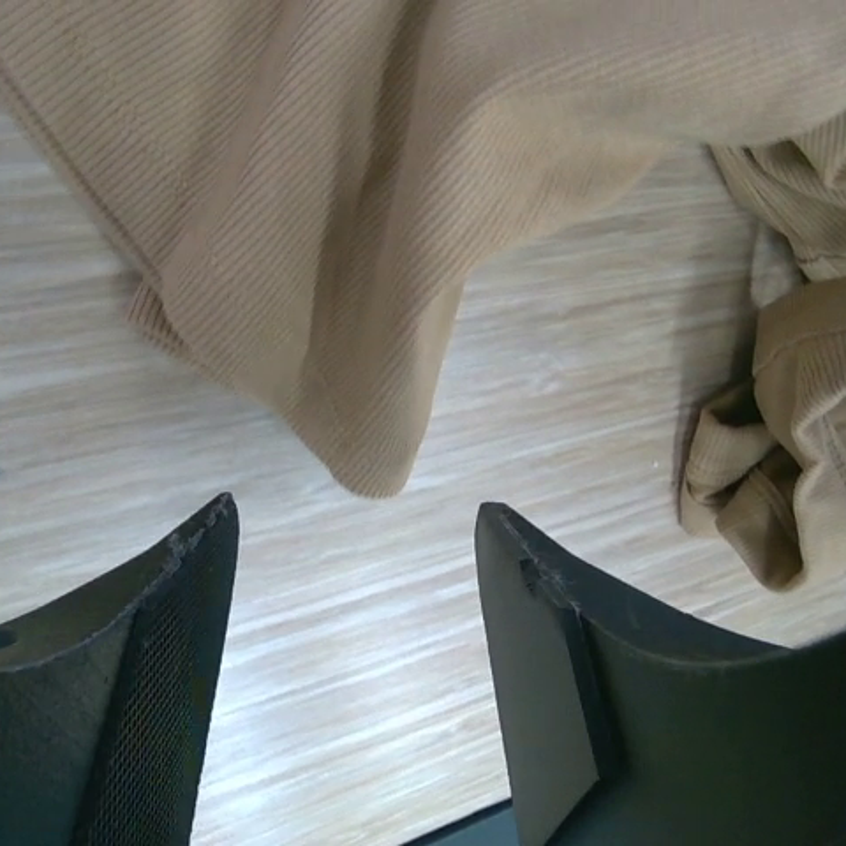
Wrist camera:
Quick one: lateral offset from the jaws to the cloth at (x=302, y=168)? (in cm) It comes to 1.2 cm to the left.
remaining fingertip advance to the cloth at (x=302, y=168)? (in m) Approx. 0.051 m.
